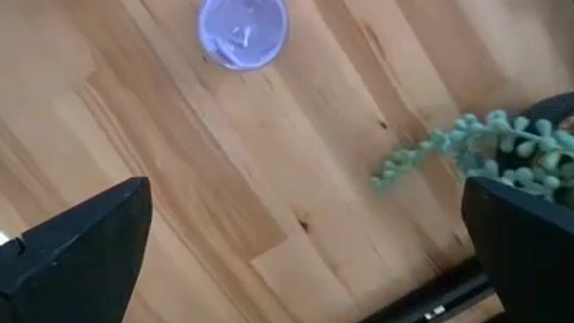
Q1. On the image's horizontal axis, does the purple cup fall left or right of the potted green plant?
A1. left

Q2. The purple cup is the goal: which vertical direction on screen gets the potted green plant there?
A2. up

Q3. After a forward step of 5 centimetres, would the gripper's fingertips sit short of the potted green plant? True or false?
A3. true

